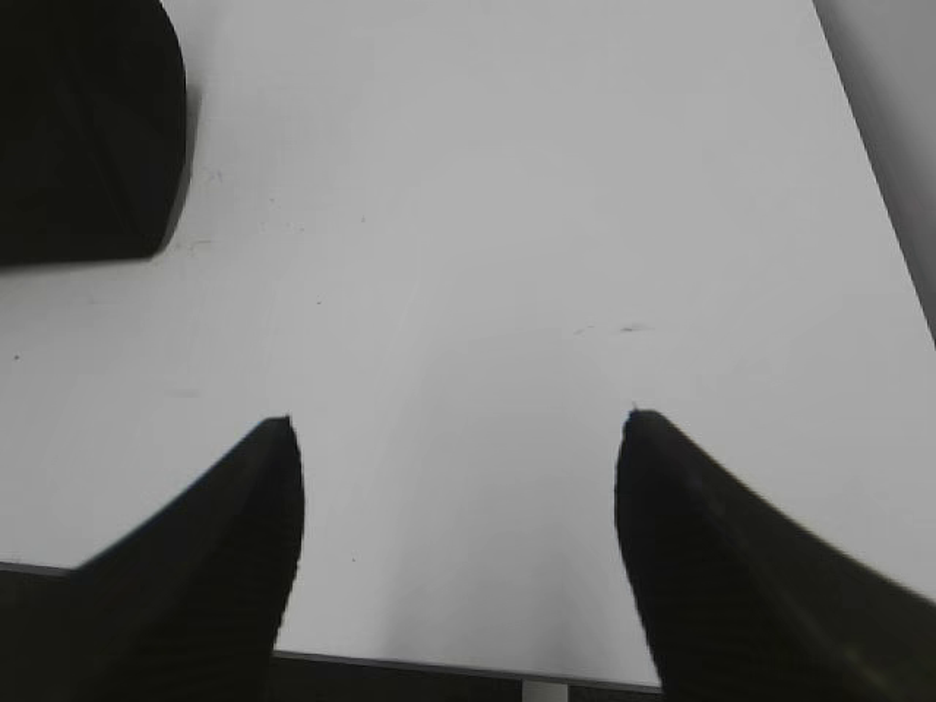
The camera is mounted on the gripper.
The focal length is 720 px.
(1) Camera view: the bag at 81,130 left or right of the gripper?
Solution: left
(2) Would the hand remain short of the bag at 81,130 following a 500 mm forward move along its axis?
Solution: No
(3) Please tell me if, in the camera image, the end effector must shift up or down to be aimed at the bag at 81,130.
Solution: up
